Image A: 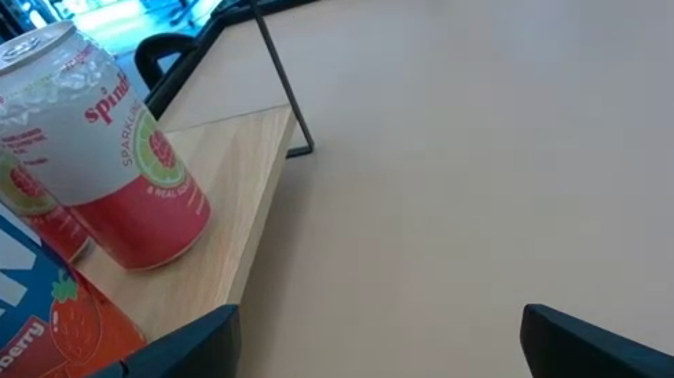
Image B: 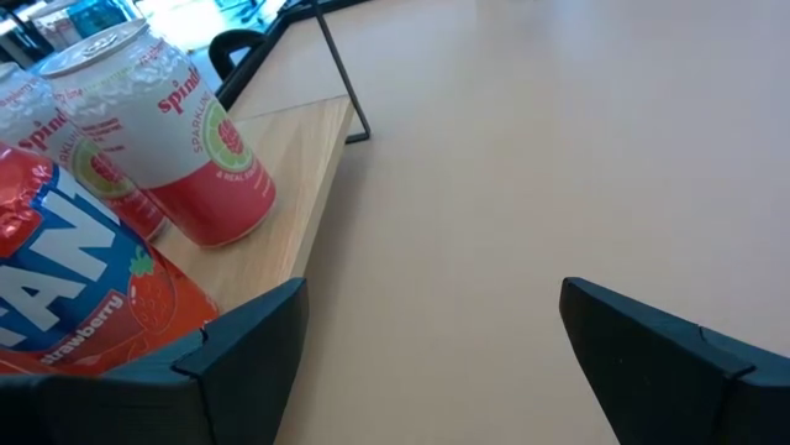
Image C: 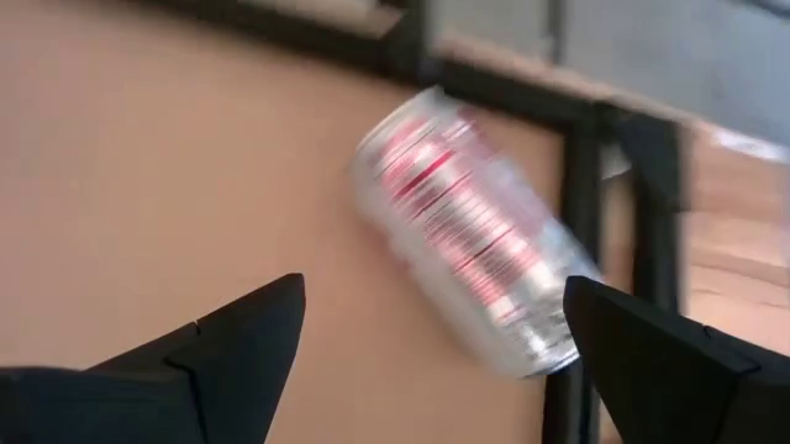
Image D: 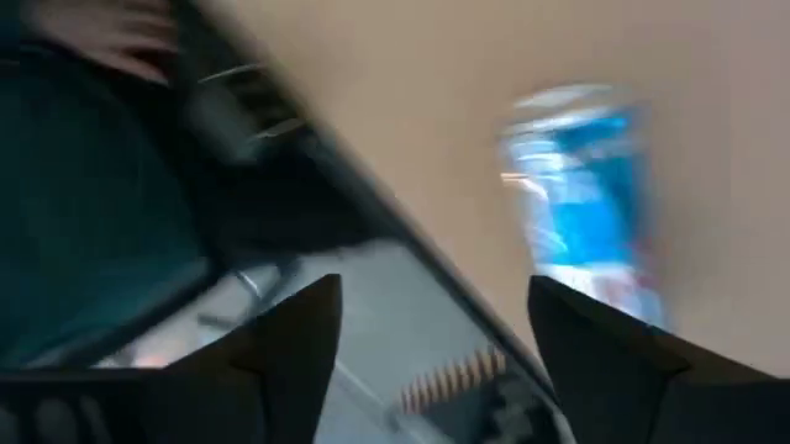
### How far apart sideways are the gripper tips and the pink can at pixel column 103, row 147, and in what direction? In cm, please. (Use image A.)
left by 12.2

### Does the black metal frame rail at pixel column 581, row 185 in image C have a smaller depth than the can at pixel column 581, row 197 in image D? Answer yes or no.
No.

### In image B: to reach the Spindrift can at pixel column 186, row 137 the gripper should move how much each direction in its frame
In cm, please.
left by 12.1, up by 2.8, forward by 11.4

